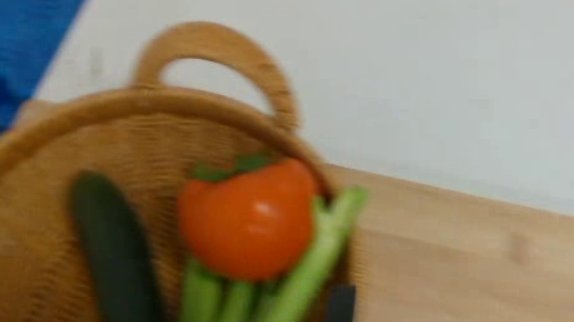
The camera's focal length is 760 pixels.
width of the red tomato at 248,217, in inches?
~3 in

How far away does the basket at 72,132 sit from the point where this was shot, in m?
~0.50 m

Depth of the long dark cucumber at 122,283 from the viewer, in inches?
~18 in

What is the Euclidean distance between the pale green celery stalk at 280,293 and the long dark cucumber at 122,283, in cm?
~9 cm

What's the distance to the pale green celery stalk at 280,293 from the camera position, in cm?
~47 cm

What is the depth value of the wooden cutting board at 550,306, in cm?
~53 cm

